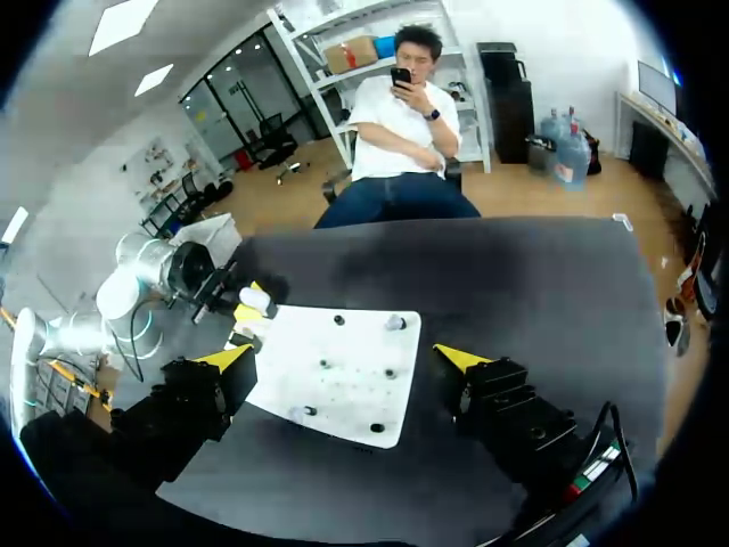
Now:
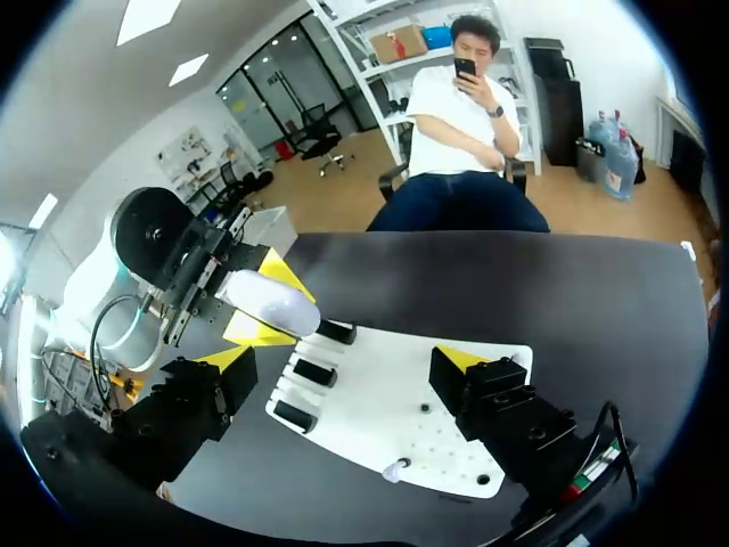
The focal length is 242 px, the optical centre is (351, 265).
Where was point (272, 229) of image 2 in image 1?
[219, 234]
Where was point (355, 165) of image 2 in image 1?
[310, 173]
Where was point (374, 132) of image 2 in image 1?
[328, 140]
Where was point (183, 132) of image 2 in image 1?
[147, 143]
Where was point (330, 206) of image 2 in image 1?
[286, 214]
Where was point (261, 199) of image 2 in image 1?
[221, 210]
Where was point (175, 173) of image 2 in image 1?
[139, 185]
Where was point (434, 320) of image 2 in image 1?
[339, 296]
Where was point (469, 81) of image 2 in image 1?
[405, 88]
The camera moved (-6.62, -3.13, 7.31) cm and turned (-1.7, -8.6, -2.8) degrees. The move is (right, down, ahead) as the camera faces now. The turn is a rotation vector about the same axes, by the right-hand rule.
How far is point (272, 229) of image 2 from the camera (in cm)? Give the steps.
In image 1: (219, 234)
Lens distortion: too large to triangulate
Depth by eye ≈ 48.6 cm
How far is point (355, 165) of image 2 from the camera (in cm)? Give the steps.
In image 1: (310, 173)
Lens distortion: small
Corrected for the turn = (310, 173) rotated by (1.7, 8.6, 2.8) degrees = (351, 165)
Disparity in x = 351 − 355 = -4 px, too small to triangulate
Depth by eye ≈ 262.2 cm
